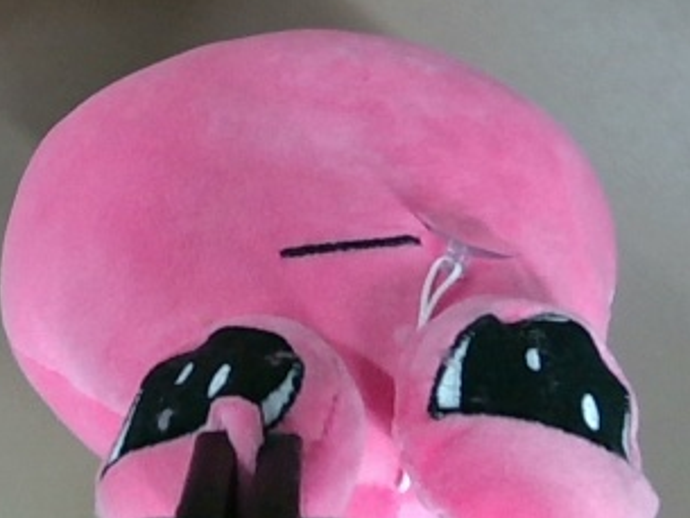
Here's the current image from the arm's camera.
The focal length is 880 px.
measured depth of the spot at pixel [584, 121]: 501 mm.
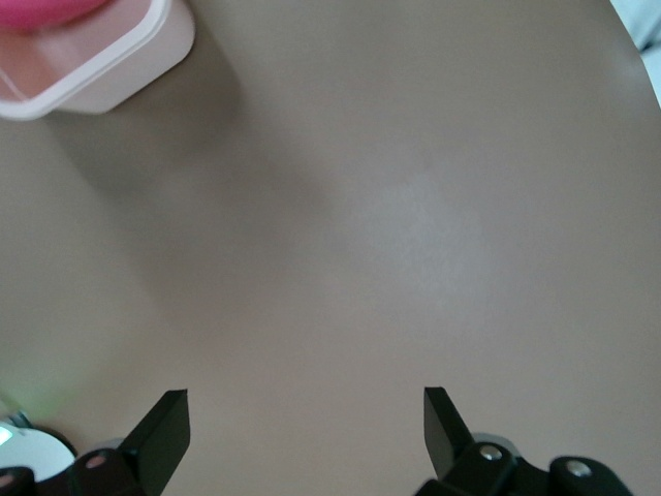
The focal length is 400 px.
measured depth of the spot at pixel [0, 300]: 578 mm.
